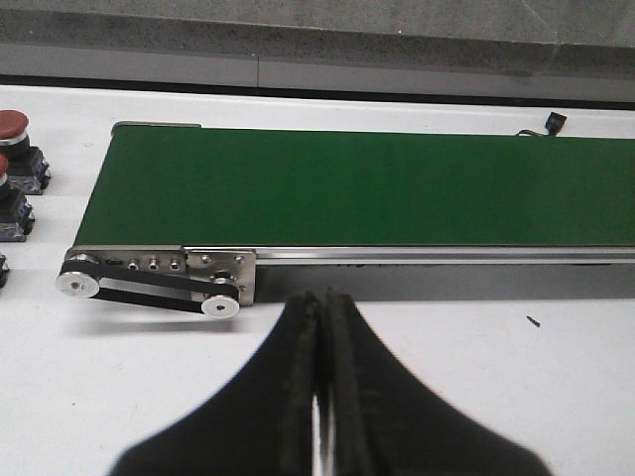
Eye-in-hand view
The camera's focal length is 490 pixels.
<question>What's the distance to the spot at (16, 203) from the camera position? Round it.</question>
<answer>~41 cm</answer>
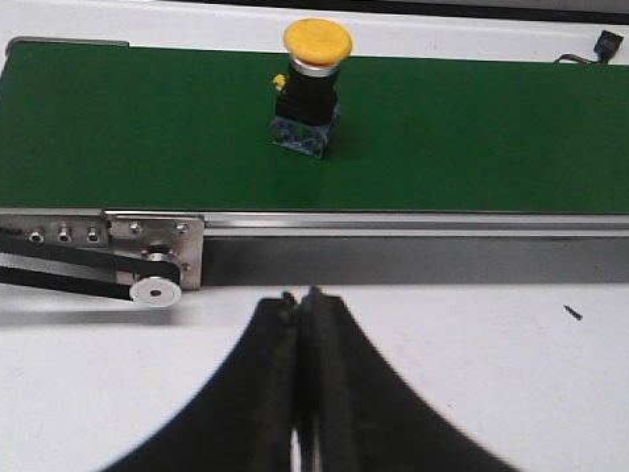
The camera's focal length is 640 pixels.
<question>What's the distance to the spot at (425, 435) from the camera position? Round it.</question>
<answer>~8 cm</answer>
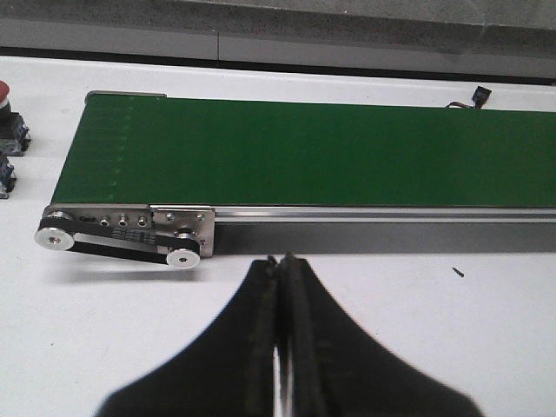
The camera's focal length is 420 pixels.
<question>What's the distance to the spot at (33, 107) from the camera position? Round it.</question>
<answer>~51 cm</answer>
